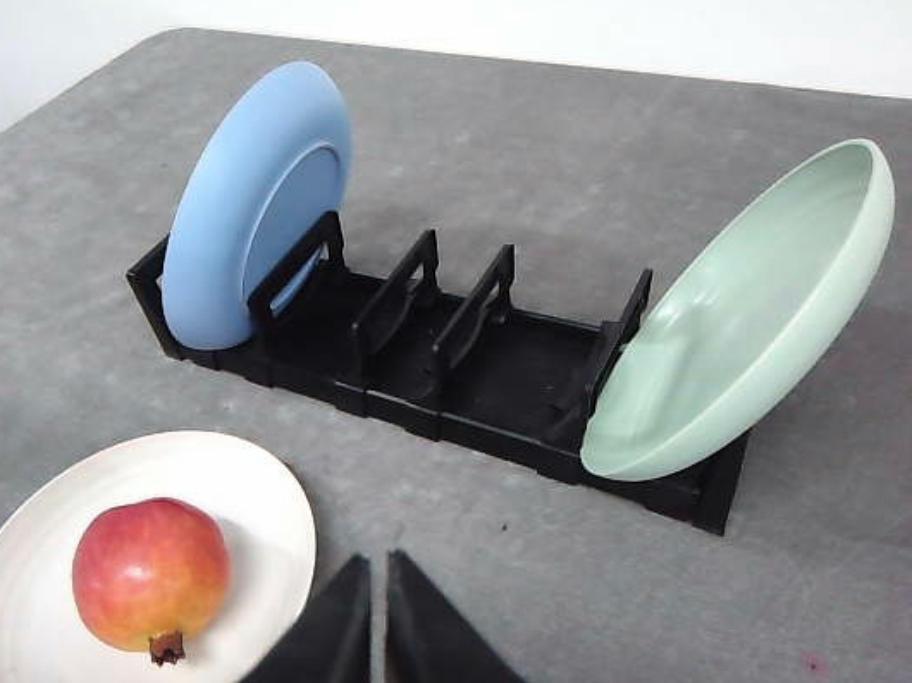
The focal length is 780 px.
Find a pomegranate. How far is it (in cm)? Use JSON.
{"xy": [154, 575], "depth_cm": 38.2}
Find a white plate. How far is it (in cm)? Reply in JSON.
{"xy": [24, 656], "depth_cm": 42.2}
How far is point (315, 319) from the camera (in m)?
0.581
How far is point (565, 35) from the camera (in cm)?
78.6
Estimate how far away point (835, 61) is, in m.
0.671
